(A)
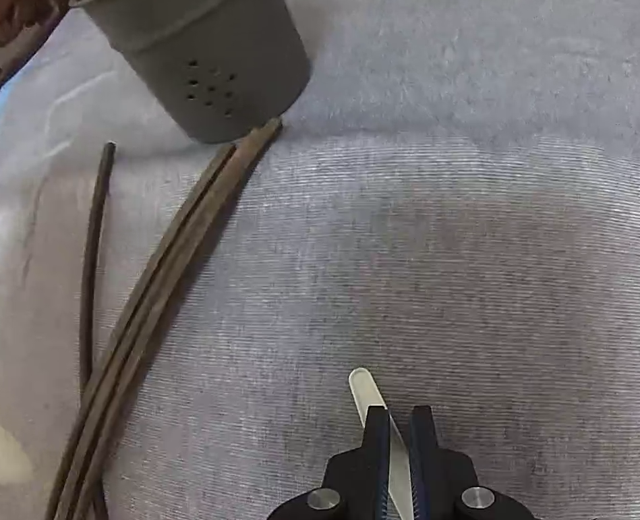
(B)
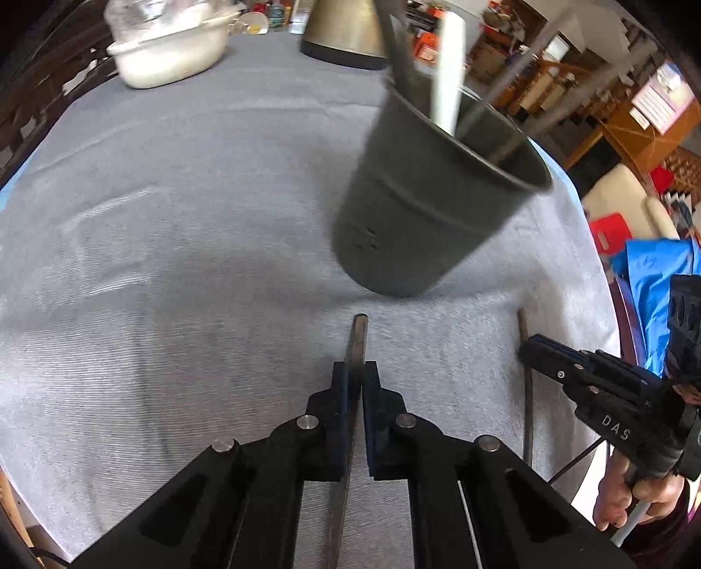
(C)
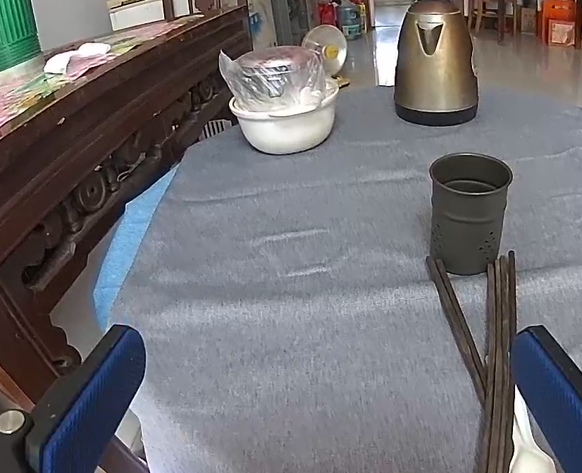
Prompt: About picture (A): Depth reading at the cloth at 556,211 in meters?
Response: 0.134 m

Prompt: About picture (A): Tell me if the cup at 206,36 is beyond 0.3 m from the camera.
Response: nope

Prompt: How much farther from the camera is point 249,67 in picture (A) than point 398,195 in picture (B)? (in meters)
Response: 0.088 m

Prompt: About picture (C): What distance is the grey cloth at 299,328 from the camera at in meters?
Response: 0.380 m

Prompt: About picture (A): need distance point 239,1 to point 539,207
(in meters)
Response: 0.146 m

